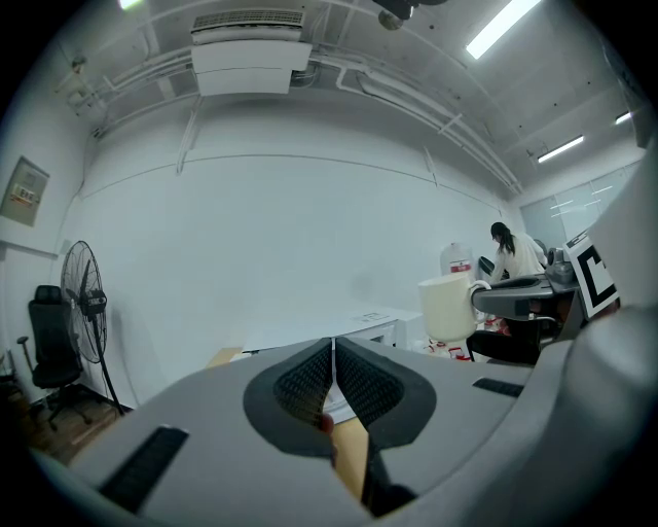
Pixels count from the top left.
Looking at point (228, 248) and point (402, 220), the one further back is point (402, 220).
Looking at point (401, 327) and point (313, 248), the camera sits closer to point (401, 327).
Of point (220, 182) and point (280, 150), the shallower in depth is point (220, 182).
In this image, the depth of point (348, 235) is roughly 1.105 m.
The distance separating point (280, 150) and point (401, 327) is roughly 1.382 m.
